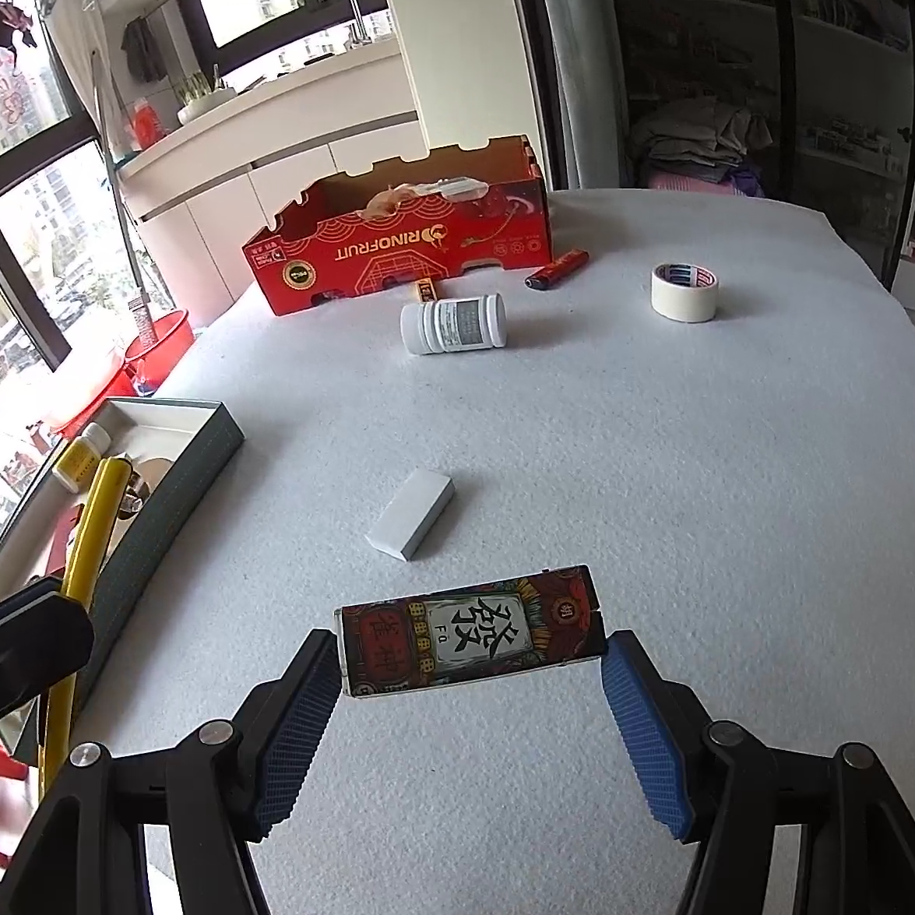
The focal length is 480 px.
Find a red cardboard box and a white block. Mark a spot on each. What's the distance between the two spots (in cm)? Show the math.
Red cardboard box: at (406, 244), depth ≈ 38.7 cm
White block: at (409, 512), depth ≈ 24.4 cm
Offset in the image plane ≈ 24.6 cm
Depth offset = 38.7 - 24.4 = 14.3 cm
Total distance = sqrt(offset in the image plane^2 + depth offset^2) = sqrt(24.6^2 + 14.3^2) = 28.5 cm
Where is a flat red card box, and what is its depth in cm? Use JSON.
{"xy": [469, 633], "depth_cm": 11.4}
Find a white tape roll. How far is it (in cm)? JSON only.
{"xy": [684, 291], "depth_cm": 29.6}
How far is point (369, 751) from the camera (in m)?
0.18
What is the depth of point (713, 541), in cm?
21.1
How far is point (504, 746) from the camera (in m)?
0.18
